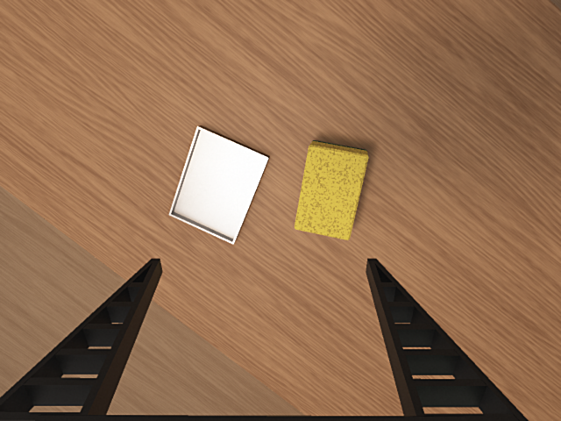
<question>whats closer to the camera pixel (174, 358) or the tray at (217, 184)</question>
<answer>The tray at (217, 184).</answer>
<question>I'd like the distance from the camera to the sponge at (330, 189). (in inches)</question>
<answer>Maybe 17.5 inches.</answer>
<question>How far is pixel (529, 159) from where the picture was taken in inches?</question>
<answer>That's 17.1 inches.</answer>
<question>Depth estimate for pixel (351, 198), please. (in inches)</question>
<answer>Maybe 17.5 inches.</answer>
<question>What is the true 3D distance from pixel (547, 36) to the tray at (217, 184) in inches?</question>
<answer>roughly 15.3 inches</answer>
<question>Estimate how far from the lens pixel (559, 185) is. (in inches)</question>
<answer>The depth is 17.2 inches.</answer>
